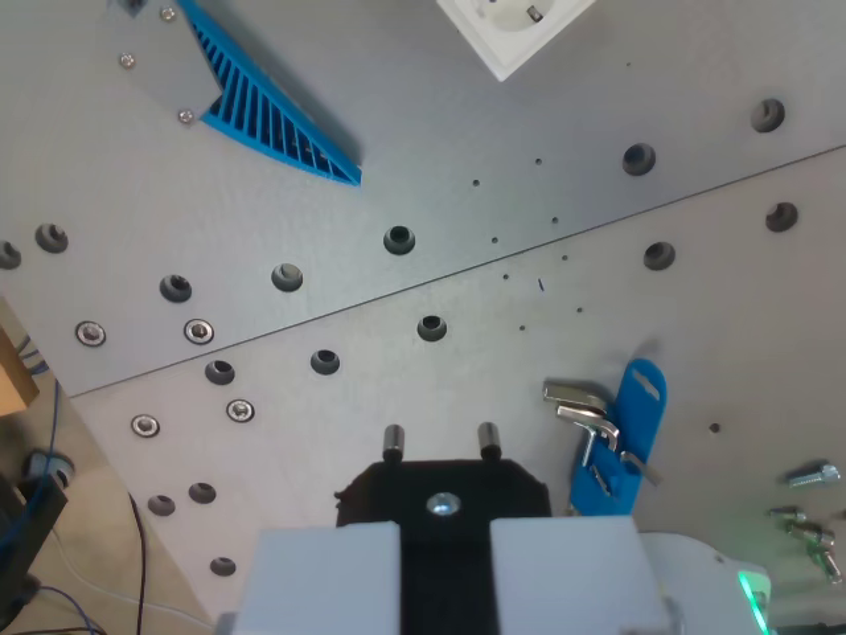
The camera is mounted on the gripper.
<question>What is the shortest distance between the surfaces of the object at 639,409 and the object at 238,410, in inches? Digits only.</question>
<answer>8.3</answer>
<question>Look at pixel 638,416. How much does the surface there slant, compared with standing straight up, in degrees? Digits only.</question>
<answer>14</answer>
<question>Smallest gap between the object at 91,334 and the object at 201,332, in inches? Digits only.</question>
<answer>1.9</answer>
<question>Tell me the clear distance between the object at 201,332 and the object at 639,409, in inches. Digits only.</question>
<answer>9.7</answer>
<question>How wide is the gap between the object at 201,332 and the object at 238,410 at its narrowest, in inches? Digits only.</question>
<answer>1.7</answer>
